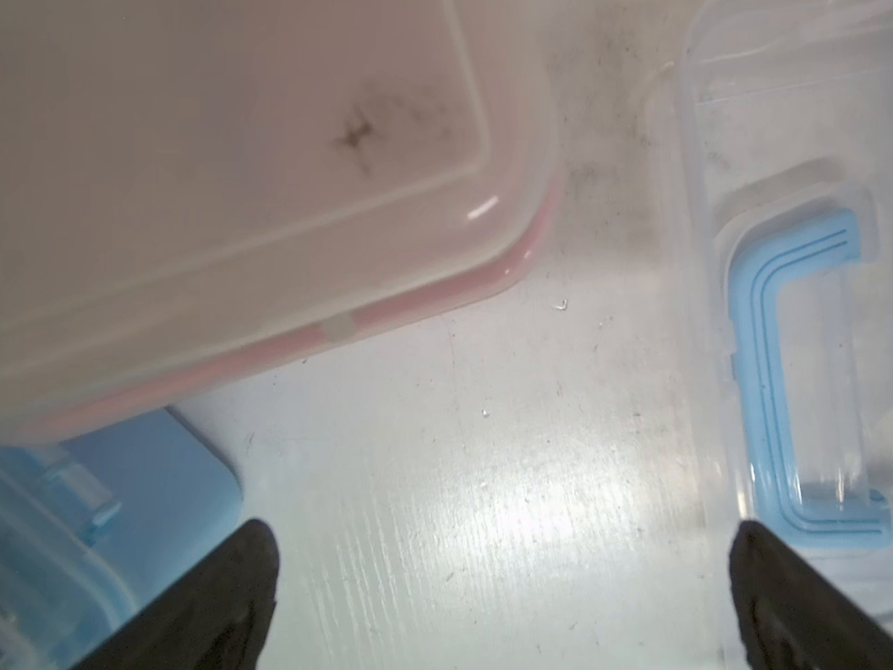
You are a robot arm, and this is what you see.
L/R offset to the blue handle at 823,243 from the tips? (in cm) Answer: Relative to the jaws, the side-to-side position of the blue handle at 823,243 is 13.6 cm to the right.
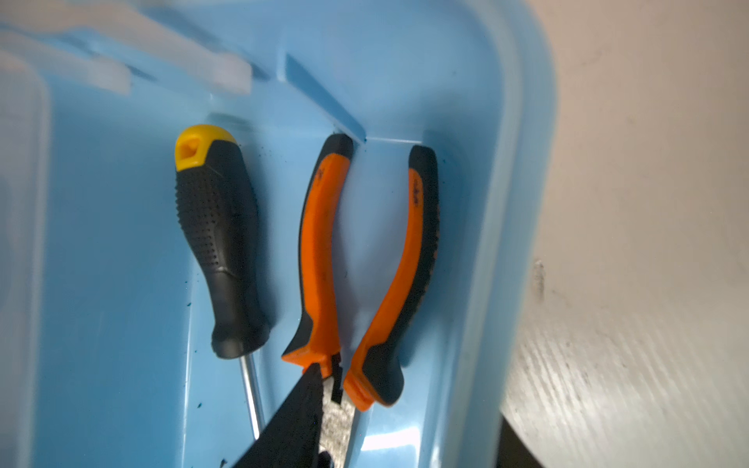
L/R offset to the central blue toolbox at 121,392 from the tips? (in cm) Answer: Relative to the jaws, the side-to-side position of the central blue toolbox at 121,392 is 12.6 cm to the left.
